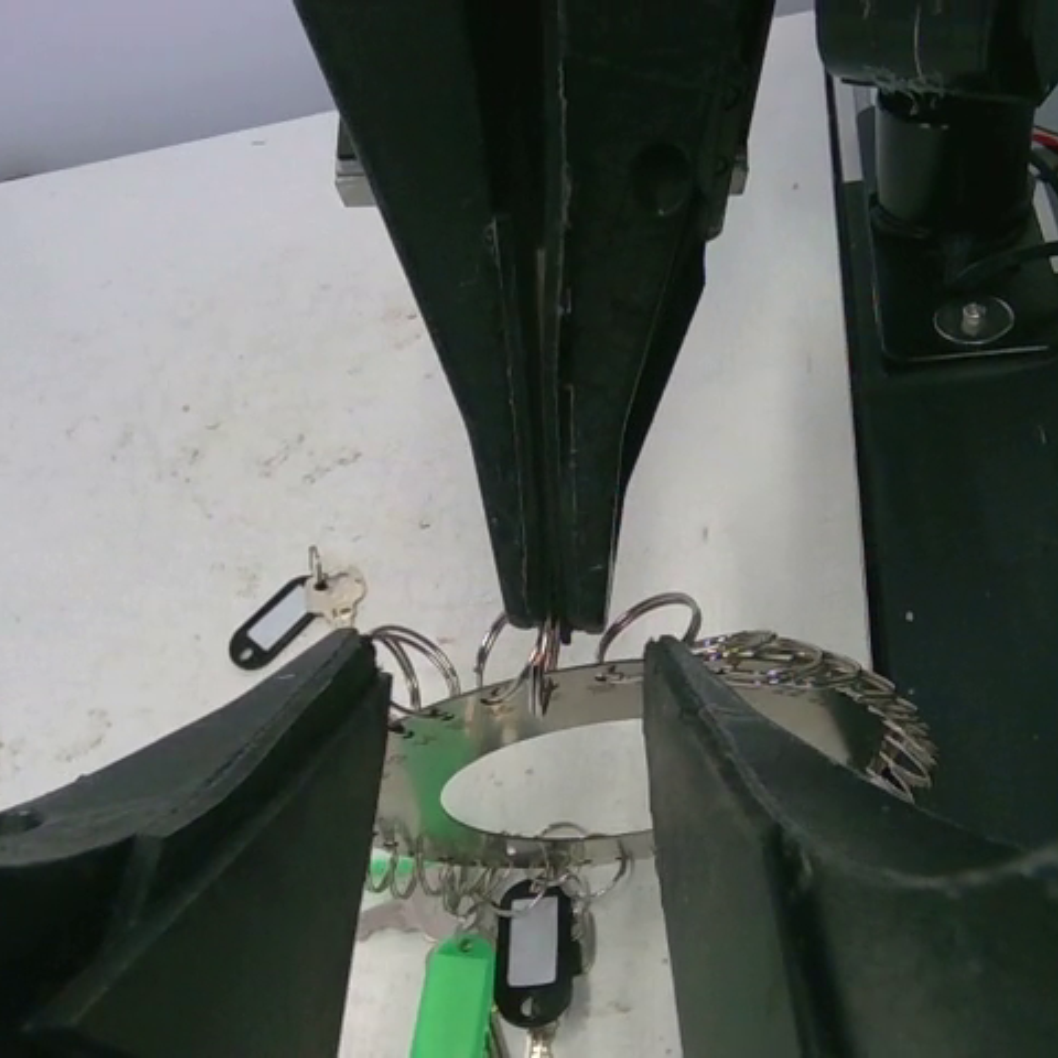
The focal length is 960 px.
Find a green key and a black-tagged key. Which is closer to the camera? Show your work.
Green key: at (457, 990), depth ~ 26.3 cm
Black-tagged key: at (274, 627), depth ~ 39.1 cm
Comparison: 26.3 < 39.1
Closer: green key
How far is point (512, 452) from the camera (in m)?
0.153
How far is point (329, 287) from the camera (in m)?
0.547
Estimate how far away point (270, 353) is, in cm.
52.2
